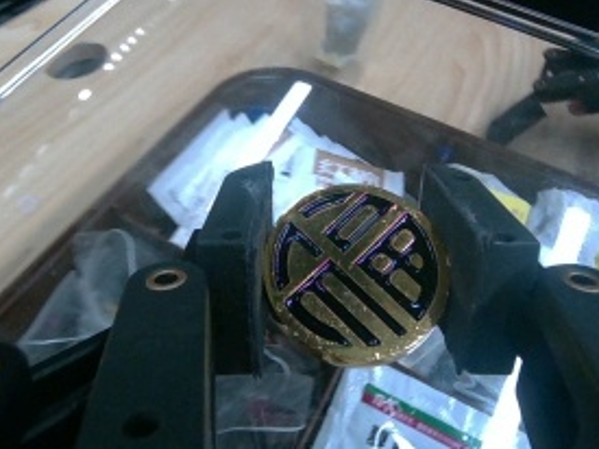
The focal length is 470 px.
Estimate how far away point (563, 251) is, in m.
0.21
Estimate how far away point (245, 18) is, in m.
0.41
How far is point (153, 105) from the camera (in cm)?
33.9
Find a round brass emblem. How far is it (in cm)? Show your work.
Position in the image: (356, 256)
Edges: (356, 186), (356, 365)
Size in the image = 365 - 186 = 179 px
Real size ≈ 3.6 cm
Distance from the camera = focal length · real size / size in the image = 470 · 3.6 / 179 = 9.5 cm
